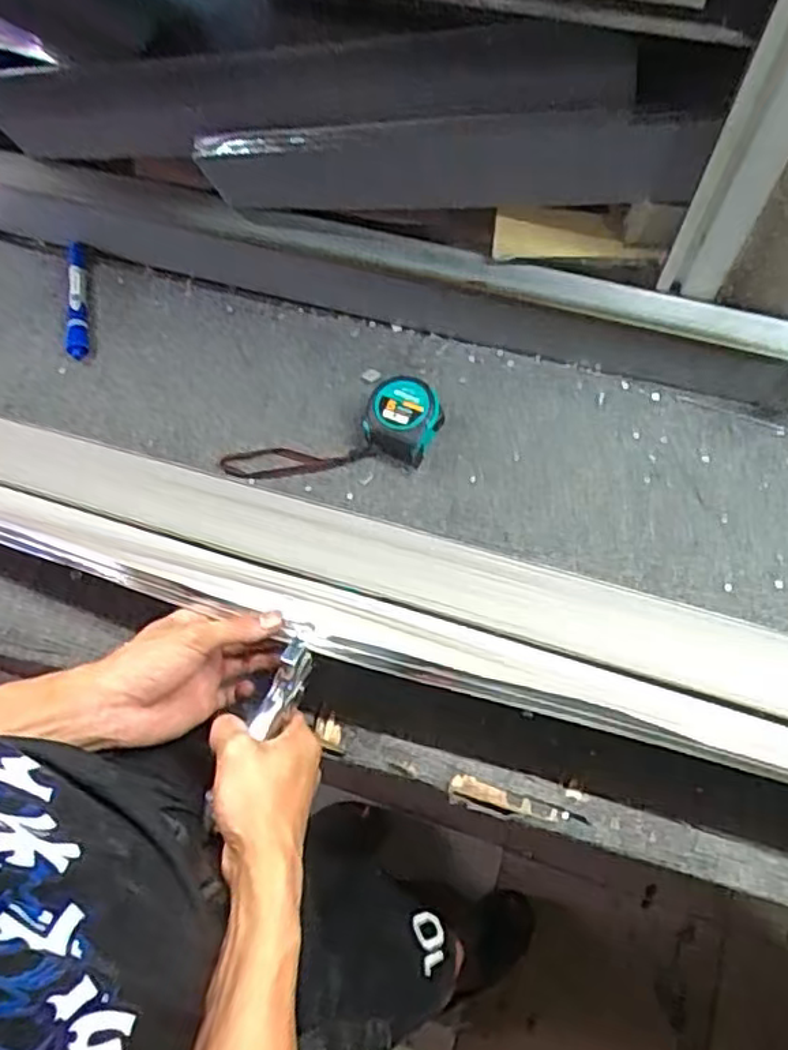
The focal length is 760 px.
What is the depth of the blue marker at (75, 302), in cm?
72.2
